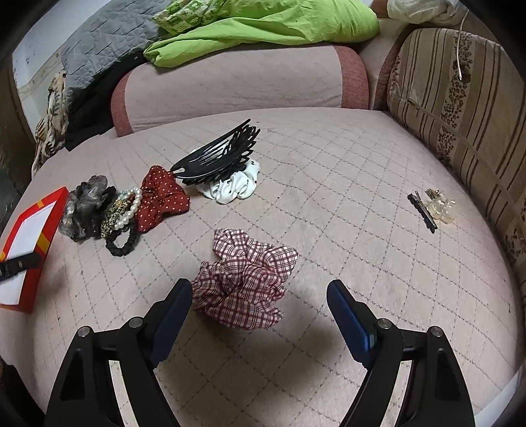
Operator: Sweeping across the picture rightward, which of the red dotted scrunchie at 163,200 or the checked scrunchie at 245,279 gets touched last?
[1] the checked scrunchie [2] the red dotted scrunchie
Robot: [1]
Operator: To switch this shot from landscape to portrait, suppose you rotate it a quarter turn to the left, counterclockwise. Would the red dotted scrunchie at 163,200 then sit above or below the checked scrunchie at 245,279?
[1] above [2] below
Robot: [2]
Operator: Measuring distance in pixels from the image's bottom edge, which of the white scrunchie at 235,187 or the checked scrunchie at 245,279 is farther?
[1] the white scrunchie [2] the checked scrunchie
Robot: [1]
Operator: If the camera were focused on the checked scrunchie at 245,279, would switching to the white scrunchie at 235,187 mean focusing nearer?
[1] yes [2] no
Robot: [2]
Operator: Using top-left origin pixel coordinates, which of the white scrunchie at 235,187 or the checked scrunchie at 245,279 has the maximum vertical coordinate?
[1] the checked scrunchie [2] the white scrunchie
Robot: [1]
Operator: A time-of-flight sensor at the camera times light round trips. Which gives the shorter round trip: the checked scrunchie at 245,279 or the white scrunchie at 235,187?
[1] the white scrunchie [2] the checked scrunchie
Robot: [2]
